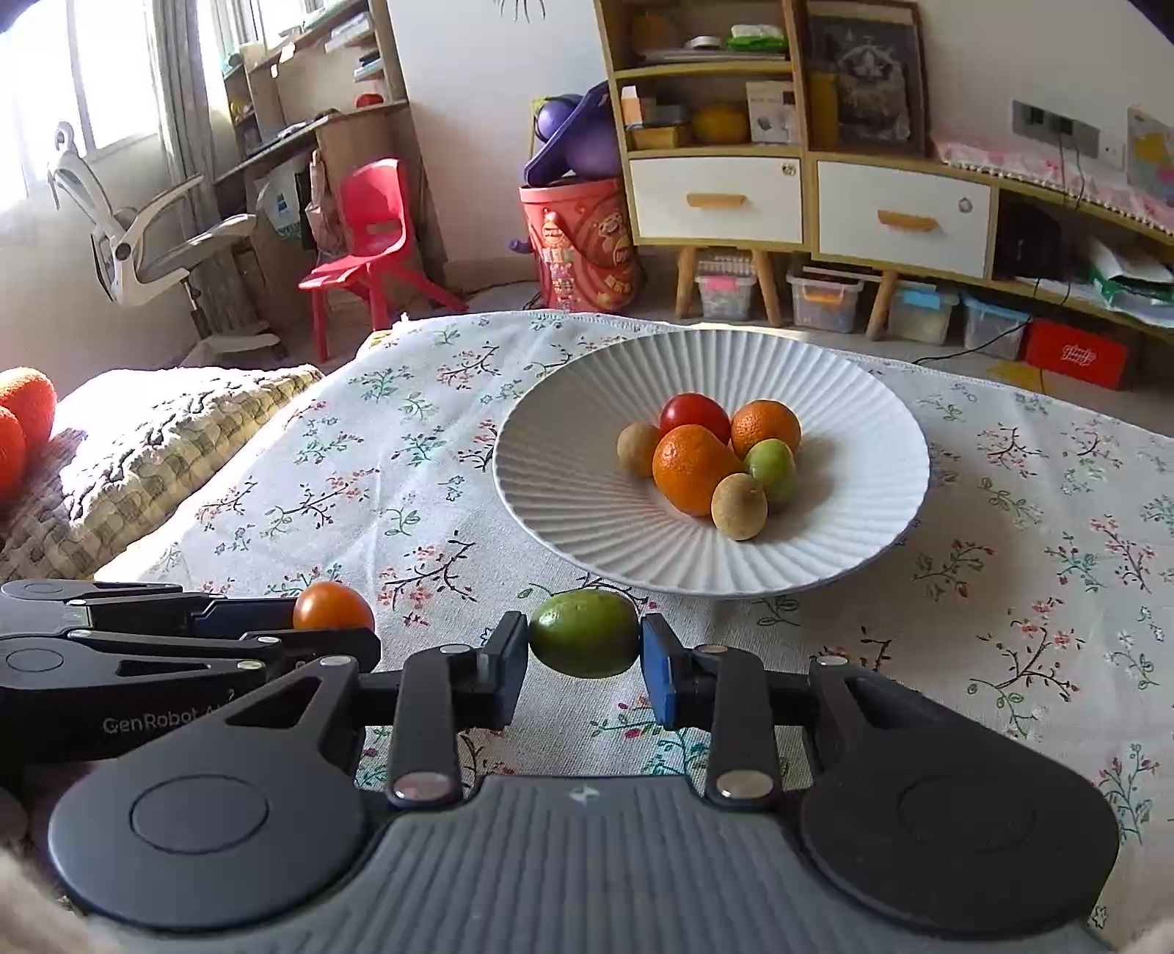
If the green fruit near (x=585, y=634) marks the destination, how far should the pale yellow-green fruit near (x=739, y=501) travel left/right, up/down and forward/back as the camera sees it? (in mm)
Left by 62mm; down by 32mm; back by 81mm
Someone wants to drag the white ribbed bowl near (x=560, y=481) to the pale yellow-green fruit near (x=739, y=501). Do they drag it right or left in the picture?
Right
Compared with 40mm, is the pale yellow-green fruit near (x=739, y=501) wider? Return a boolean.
False
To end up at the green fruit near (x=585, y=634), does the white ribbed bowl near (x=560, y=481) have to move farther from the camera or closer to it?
Closer
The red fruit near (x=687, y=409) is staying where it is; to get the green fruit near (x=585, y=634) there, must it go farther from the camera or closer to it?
Farther
